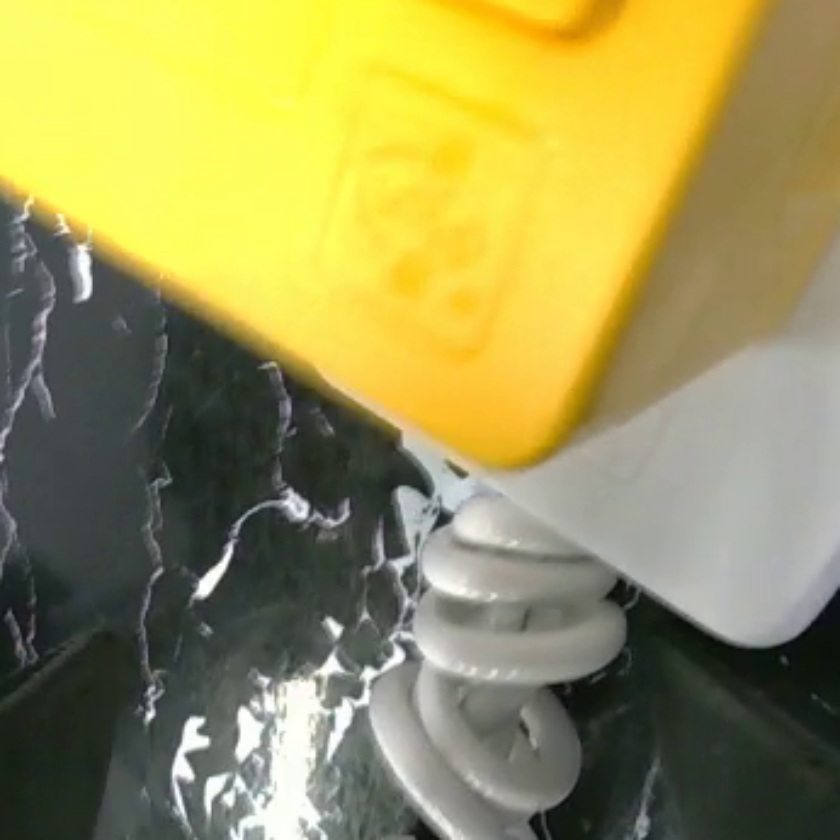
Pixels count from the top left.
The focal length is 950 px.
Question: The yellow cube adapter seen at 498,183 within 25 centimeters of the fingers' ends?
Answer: Yes

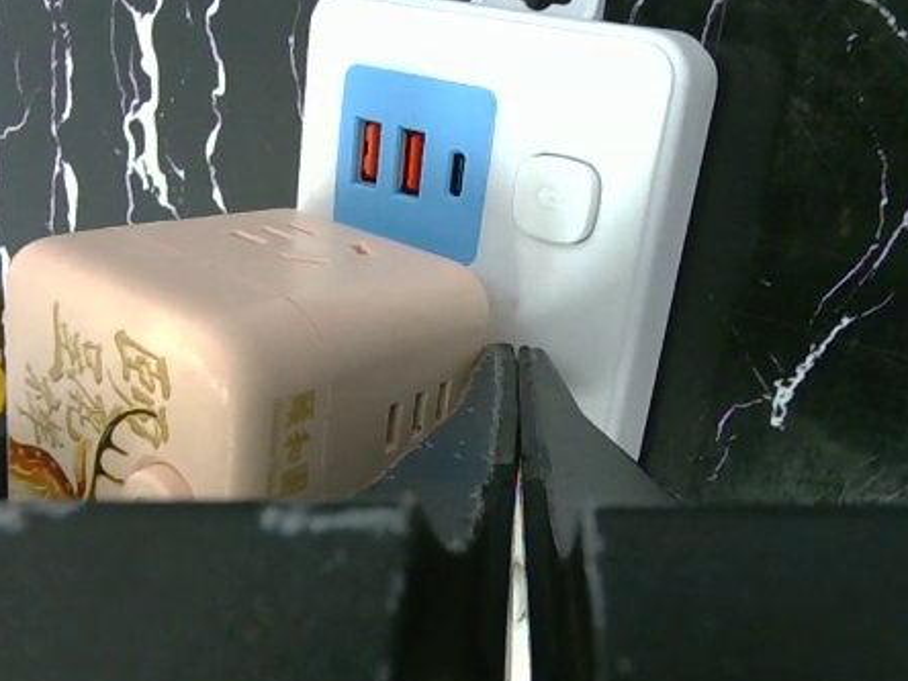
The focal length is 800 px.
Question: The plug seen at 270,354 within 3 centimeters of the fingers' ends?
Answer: No

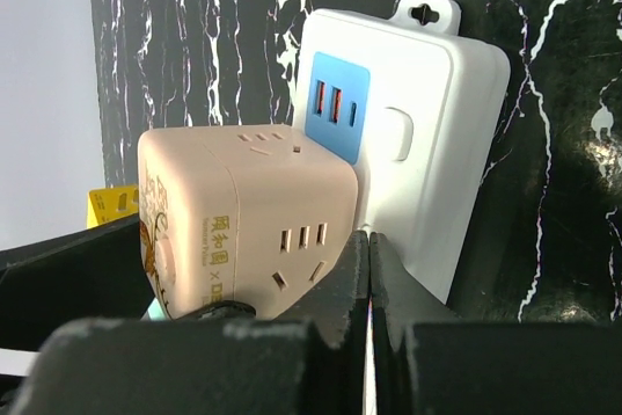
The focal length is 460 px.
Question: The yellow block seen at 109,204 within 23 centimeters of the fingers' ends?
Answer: No

